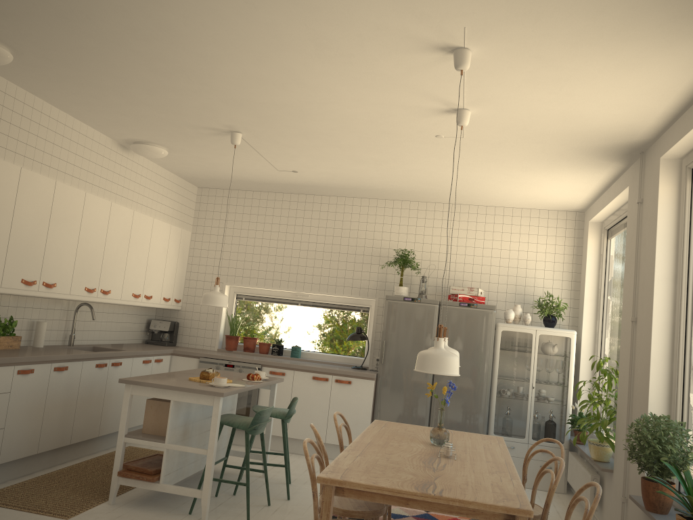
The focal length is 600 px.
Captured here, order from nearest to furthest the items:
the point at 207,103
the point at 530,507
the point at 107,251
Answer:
1. the point at 530,507
2. the point at 207,103
3. the point at 107,251

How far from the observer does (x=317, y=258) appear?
7.08 m

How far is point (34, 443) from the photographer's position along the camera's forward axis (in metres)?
4.60

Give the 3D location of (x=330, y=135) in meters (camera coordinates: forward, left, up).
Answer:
(4.82, 0.13, 0.97)

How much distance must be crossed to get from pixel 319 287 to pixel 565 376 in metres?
2.84

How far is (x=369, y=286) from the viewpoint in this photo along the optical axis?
692cm

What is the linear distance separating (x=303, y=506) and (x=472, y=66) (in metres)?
3.39

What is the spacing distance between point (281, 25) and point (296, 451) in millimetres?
4592

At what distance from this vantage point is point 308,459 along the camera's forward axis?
2.84m

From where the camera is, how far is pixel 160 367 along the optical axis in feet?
21.2

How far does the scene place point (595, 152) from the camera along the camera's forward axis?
4.54m

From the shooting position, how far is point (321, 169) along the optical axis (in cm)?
595

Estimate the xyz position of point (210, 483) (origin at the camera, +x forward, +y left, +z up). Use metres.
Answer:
(4.06, 0.92, -1.54)

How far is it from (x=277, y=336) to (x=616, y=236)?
3903 millimetres

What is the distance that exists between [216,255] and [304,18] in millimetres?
4686

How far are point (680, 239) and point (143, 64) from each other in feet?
12.0

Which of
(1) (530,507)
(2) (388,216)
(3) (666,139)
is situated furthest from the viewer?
(2) (388,216)

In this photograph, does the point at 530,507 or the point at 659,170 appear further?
the point at 659,170

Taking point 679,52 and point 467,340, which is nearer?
point 679,52

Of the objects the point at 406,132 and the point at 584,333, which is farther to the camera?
the point at 584,333

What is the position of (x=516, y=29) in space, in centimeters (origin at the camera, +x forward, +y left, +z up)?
(288, -82, 109)

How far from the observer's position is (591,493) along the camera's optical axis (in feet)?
15.8

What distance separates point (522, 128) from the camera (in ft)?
13.8
